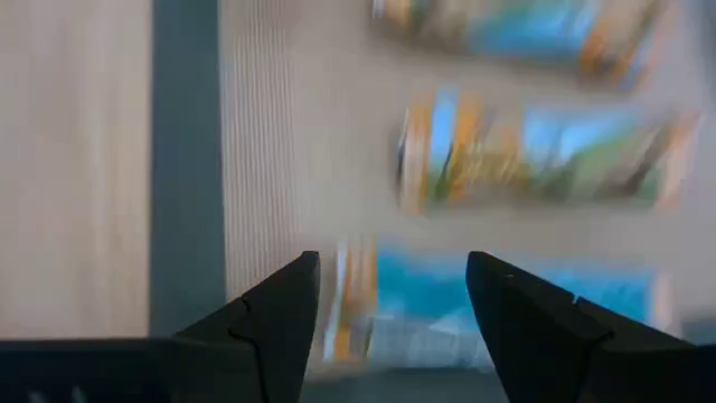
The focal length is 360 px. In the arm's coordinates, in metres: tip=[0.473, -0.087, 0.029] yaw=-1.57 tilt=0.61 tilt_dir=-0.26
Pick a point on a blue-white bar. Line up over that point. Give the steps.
Blue-white bar: at (431, 297)
Going straight down, the gripper lands at: (376, 270)
Offset right in the image ≈ 0.021 m
Offset up in the image ≈ -0.009 m
Image right, in the arm's axes = (cos(yaw), sin(yaw)) = (cos(-1.57), sin(-1.57)) = (0.001, -1.000)
Image up, in the arm's axes = (-sin(yaw), cos(yaw)) = (1.000, 0.001)
Move = offset right × image right + offset up × image up = 0.021 × (0.001, -1.000) + (-0.009) × (1.000, 0.001) = (-0.009, -0.021) m
New position = tip + move = (0.473, -0.087) + (-0.009, -0.021) = (0.464, -0.108) m
Length of the move = √((-0.009)² + (-0.021)²) = 0.023 m
Lined up to begin with (within 0.02 m)? 0.023 ≥ 0.02, so no
